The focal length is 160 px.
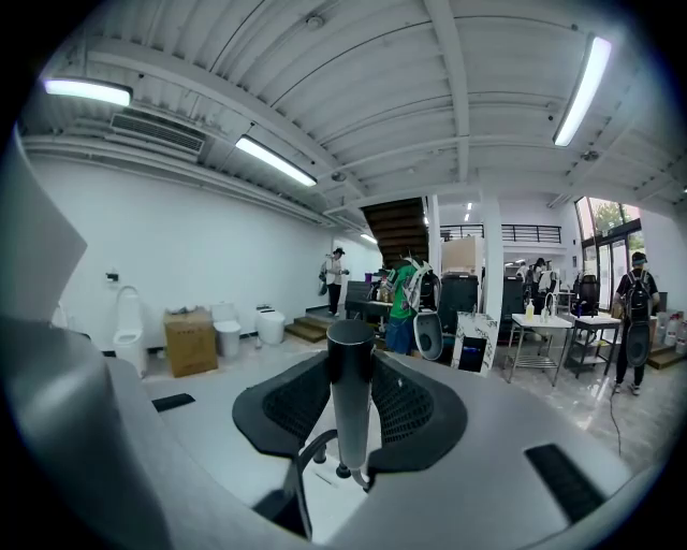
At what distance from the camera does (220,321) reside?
80.82 inches

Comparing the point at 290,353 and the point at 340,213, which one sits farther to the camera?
the point at 340,213

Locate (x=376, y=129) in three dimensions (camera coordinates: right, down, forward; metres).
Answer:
(0.304, -1.651, 1.496)

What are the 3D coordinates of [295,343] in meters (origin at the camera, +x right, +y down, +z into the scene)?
(-0.964, 1.259, 2.679)

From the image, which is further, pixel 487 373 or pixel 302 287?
pixel 302 287

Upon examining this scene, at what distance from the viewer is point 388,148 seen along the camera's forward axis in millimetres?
1806

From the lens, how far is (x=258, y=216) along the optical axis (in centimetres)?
281.8

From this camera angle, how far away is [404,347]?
5.078 ft

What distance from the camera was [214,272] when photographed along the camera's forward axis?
2.177 m

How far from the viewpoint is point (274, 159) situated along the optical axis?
156.5cm

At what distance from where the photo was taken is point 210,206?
2060 millimetres

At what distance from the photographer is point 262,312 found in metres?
2.777

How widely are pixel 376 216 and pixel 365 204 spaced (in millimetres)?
528

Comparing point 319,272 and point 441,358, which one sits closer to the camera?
point 441,358

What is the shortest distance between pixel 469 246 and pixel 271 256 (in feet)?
14.051

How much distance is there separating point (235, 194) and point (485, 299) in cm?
420.3

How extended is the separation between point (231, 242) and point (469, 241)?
477.6 centimetres
